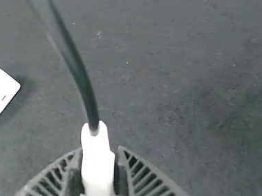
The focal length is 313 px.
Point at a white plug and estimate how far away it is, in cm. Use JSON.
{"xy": [97, 187], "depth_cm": 12.1}
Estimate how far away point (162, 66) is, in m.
0.26
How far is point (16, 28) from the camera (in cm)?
33.0
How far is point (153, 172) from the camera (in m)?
0.11
